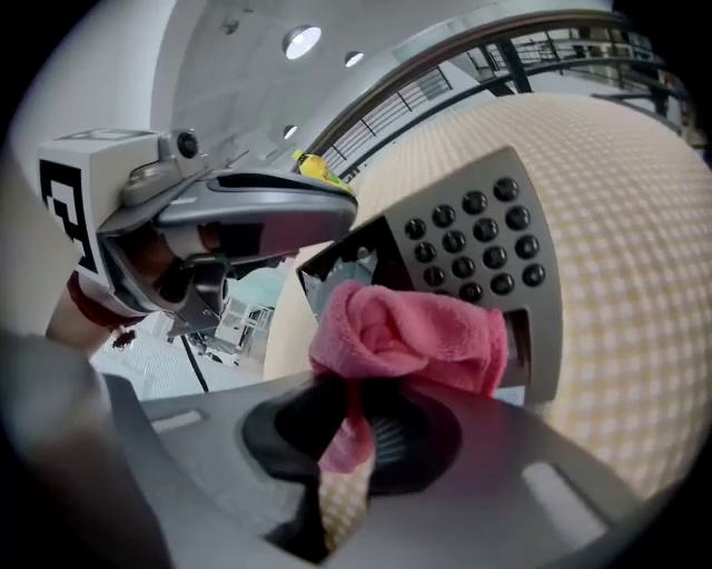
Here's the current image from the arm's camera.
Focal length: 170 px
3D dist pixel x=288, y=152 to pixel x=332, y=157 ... 164.2 centimeters
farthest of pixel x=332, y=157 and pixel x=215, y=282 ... pixel x=332, y=157
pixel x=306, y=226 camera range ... 9.2 centimeters
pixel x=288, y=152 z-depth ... 503.3 centimeters
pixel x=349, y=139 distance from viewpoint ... 486.4 centimeters
